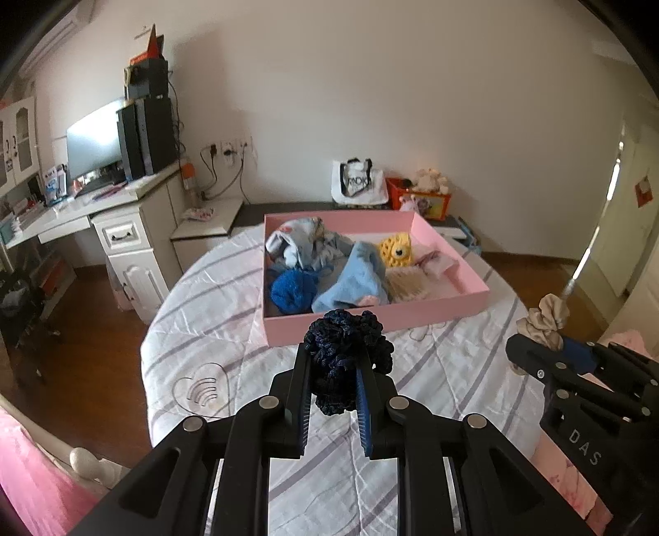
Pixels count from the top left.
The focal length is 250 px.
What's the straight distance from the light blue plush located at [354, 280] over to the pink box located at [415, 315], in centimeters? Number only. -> 9.4
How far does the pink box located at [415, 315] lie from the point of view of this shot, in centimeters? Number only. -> 28.8
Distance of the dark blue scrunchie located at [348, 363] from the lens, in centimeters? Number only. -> 10.0
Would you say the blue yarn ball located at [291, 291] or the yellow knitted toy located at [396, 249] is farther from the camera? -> yellow knitted toy
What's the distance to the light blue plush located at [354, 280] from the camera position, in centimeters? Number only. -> 25.1
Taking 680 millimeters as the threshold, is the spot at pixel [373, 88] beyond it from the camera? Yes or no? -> yes
